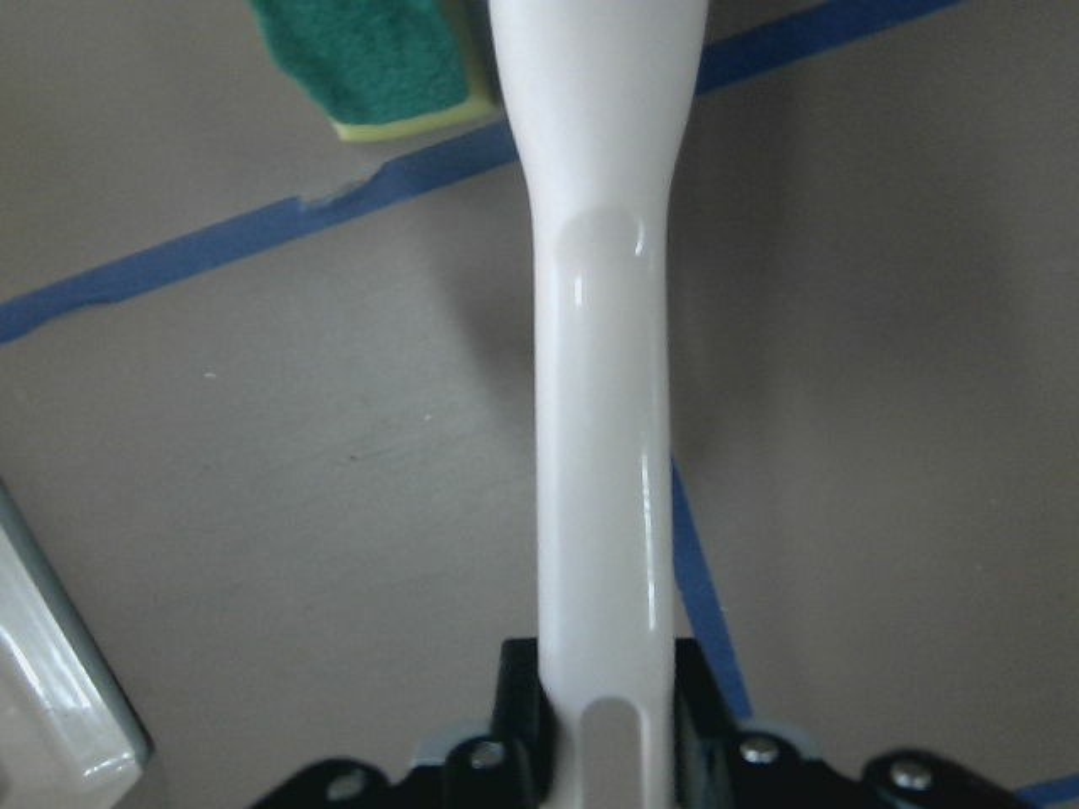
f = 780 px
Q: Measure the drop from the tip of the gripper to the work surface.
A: 0.063 meters
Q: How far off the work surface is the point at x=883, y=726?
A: 0.000 meters
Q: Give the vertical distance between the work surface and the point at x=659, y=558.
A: 0.075 meters
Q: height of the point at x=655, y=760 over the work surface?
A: 0.087 meters
